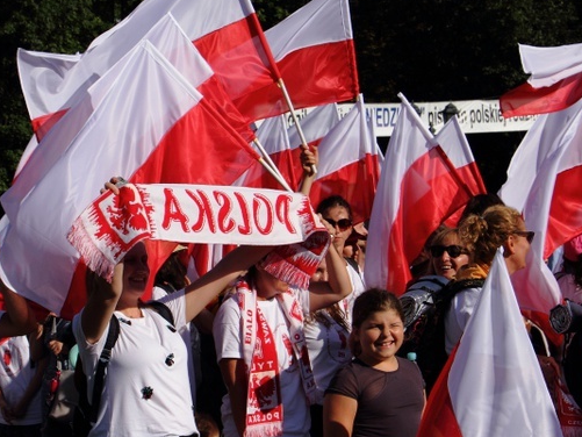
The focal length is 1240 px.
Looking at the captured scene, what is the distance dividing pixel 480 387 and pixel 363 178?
5115 mm

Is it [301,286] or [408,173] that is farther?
[408,173]

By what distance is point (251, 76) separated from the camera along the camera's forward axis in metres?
7.02

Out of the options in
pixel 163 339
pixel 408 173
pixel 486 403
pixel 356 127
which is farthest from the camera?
pixel 356 127

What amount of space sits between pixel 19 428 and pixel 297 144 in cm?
376

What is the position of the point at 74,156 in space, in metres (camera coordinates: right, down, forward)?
(-0.86, -0.25, 4.91)

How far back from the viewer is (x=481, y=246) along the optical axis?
5551mm

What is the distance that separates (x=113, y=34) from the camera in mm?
7010

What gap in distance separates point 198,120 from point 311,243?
78 centimetres

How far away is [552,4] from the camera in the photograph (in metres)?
27.6

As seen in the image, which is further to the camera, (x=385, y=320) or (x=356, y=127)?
(x=356, y=127)

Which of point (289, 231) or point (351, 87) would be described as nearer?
point (289, 231)

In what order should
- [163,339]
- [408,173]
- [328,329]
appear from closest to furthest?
[163,339] → [328,329] → [408,173]

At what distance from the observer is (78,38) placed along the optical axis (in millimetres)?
27661

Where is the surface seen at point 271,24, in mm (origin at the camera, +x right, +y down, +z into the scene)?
(-516, -5036, 32422)

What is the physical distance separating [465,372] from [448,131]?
5494 mm

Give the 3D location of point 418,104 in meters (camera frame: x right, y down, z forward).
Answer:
(1.46, -1.31, 14.32)

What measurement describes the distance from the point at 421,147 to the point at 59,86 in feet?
7.59

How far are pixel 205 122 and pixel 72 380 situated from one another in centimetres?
123

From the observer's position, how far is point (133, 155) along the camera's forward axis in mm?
5184

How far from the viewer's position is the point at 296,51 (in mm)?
8149

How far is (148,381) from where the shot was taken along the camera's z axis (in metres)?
4.59

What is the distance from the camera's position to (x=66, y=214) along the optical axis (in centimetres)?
475
